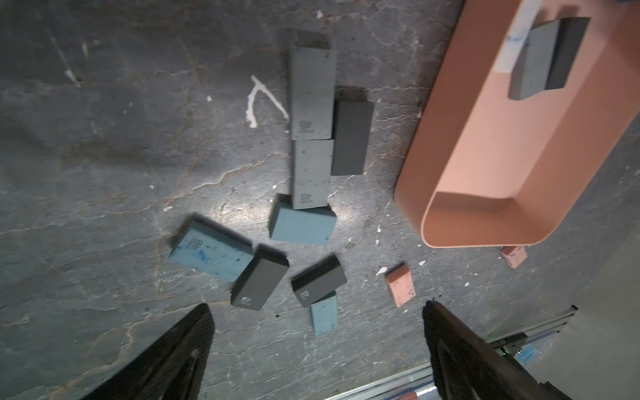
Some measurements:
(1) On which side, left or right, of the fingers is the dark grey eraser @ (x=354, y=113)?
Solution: Right.
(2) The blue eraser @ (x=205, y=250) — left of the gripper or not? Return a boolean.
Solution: True
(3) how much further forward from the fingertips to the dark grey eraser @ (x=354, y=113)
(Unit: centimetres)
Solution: 7.8 centimetres.
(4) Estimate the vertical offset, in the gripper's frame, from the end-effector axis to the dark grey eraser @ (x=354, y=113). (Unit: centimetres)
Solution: 6.6 centimetres up.
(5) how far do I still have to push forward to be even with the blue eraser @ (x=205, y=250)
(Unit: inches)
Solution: 1.8 inches.
